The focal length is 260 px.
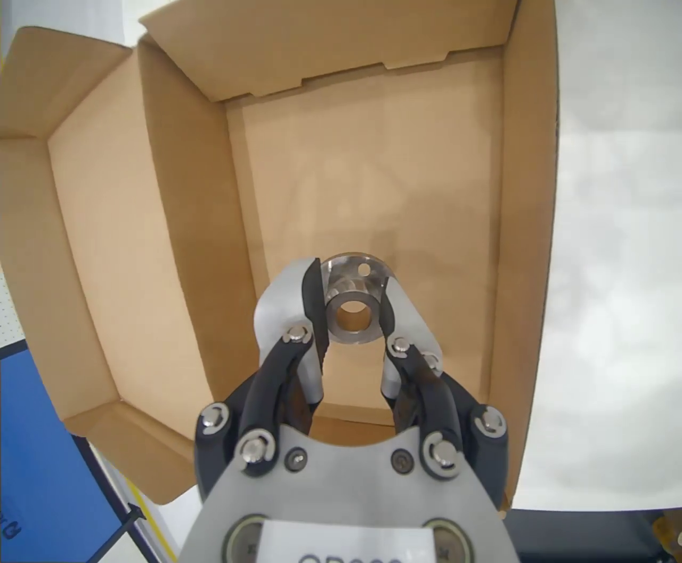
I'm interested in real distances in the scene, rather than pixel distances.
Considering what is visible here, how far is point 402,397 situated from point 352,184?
15.3 centimetres

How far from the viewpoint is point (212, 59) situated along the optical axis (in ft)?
0.54

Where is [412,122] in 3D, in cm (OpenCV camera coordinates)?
(5.0, -11.0, 17.0)

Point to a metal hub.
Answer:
(352,320)

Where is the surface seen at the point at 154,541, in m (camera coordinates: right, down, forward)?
(-1.294, 1.810, 1.595)

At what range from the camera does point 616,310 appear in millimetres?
170

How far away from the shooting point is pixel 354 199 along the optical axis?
0.19m

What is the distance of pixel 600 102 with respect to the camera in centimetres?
13.9

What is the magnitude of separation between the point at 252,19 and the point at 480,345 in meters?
0.27

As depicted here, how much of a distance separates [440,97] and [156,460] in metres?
0.34

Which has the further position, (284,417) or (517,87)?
(517,87)

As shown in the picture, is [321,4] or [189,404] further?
[189,404]

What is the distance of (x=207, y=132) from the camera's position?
18.8 centimetres

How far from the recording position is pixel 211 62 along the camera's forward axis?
166 millimetres

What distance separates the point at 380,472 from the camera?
5.7 cm

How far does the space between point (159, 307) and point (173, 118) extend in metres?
0.14

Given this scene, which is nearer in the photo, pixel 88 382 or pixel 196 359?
pixel 196 359

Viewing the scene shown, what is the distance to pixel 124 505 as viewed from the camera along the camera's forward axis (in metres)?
1.52
